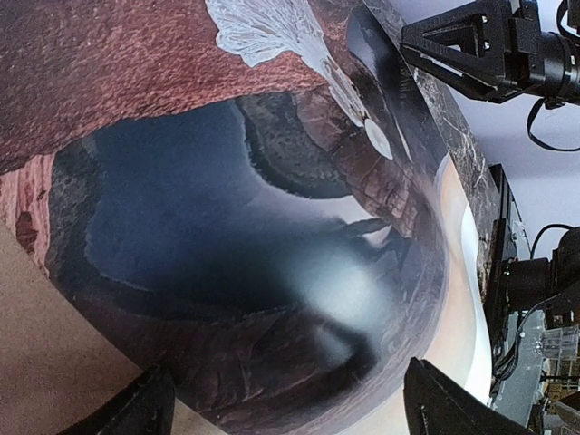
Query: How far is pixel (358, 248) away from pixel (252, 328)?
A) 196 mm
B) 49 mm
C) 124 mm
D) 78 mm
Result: D)
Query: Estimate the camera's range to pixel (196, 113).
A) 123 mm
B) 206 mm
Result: A)
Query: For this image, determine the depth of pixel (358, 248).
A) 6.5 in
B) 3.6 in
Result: A)
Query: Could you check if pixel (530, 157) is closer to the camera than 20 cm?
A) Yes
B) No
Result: B)
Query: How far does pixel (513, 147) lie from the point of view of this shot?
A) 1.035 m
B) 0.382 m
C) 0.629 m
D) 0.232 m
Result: B)
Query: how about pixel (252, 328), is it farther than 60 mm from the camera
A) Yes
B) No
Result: A)
